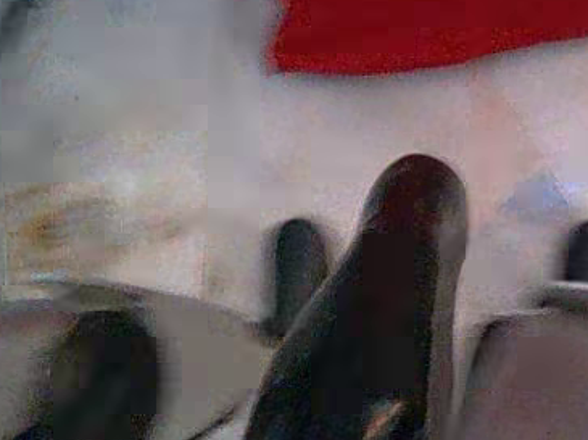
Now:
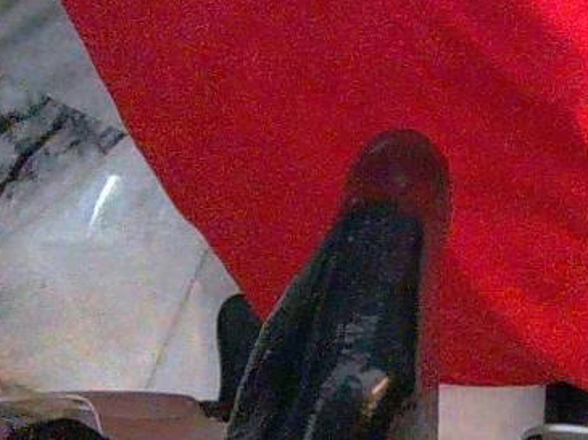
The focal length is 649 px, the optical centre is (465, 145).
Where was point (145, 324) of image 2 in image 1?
[197, 90]
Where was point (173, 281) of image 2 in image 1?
[209, 40]
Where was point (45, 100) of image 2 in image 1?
out of view
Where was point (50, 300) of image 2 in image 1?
[97, 107]
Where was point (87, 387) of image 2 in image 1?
[163, 169]
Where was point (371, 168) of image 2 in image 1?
on the gripper
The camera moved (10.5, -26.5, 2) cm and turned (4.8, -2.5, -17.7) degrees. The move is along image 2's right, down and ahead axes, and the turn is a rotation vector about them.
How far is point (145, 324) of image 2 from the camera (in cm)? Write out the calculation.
Match in image 1: (197, 90)
Lens distortion: small
Without the rotation = (197, 90) rotated by (-4.8, 2.5, 17.7) degrees = (252, 72)
Disparity in y = 72 - 324 = -252 px
Pixels from centre = 72 - 145 = -73 px
Depth = (focal length * move down - pixels from centre * move ahead) / disparity = (649 * (-26.5) - (-73) * 2) / (-252) = (-17198.5 - (-146)) / (-252) = -17052.5 / (-252) = 67.7 cm
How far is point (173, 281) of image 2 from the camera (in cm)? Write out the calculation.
Match in image 1: (209, 40)
Lens distortion: small
Without the rotation = (209, 40) rotated by (-4.8, 2.5, 17.7) degrees = (278, 29)
Disparity in y = 29 - 281 = -252 px
Pixels from centre = 29 - 145 = -116 px
Depth = (focal length * move down - pixels from centre * move ahead) / disparity = (649 * (-26.5) - (-116) * 2) / (-252) = (-17198.5 - (-232)) / (-252) = -16966.5 / (-252) = 67.3 cm
